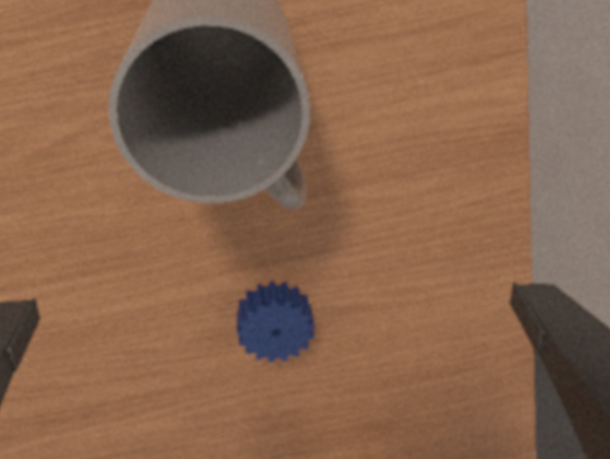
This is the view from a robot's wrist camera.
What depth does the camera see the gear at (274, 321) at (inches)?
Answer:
About 16.3 in
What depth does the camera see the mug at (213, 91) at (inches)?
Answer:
About 13.6 in
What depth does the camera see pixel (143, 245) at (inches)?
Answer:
About 15.7 in
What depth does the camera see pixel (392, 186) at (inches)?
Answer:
About 15.5 in
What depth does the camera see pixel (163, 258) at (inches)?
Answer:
About 16.0 in
